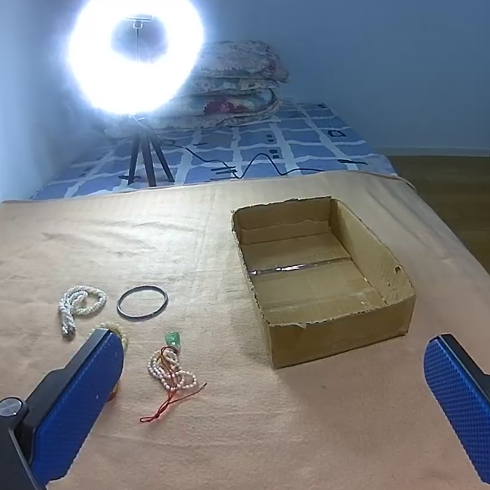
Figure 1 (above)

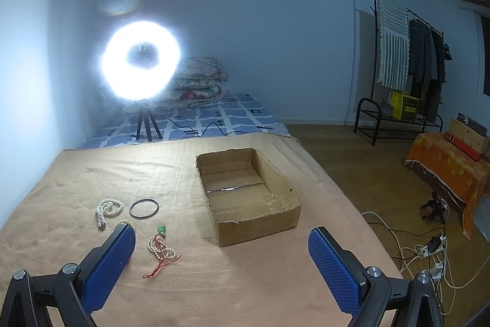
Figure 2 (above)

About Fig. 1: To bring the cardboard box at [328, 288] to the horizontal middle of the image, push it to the left.
